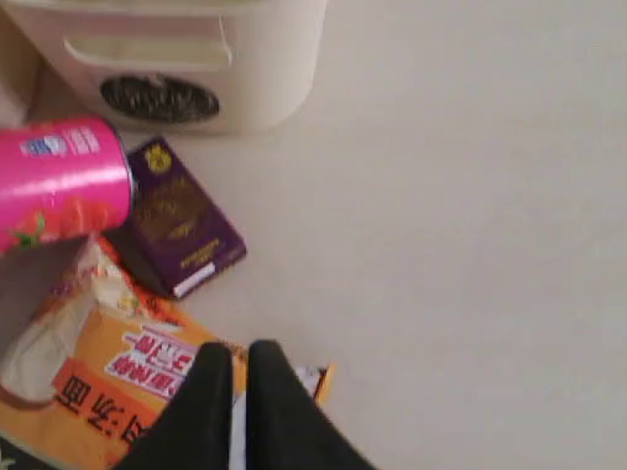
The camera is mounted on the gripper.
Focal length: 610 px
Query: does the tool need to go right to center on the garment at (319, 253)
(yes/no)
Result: Can't see any garment.
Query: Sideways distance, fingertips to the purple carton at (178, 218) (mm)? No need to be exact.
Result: Left 34 millimeters.
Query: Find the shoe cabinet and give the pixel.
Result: Shoe cabinet not visible.
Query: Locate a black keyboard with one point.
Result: No black keyboard in view.
